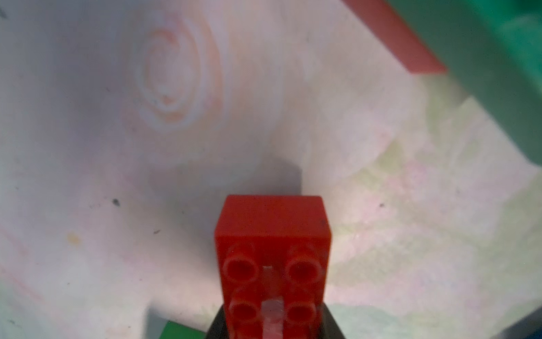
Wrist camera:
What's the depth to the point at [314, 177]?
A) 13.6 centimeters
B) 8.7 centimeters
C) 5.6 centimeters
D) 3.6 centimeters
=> B
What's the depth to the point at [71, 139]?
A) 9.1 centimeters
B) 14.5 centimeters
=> A
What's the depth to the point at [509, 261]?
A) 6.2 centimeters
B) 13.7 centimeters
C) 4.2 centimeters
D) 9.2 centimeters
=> D
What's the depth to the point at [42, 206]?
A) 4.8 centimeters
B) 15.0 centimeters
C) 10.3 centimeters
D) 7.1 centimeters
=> C
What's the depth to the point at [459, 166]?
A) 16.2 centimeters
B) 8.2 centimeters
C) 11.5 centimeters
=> B
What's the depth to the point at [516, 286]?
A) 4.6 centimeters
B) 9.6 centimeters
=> B
